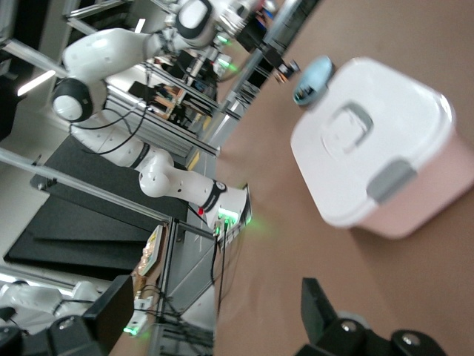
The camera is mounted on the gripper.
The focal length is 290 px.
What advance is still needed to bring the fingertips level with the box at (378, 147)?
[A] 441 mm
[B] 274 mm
[B]
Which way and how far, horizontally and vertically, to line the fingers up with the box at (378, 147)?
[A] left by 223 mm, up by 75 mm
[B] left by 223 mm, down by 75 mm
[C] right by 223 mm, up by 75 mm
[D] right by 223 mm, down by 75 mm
[C]
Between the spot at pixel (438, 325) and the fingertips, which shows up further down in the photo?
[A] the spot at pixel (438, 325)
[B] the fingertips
[A]
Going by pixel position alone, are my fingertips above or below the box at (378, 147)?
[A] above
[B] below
[B]
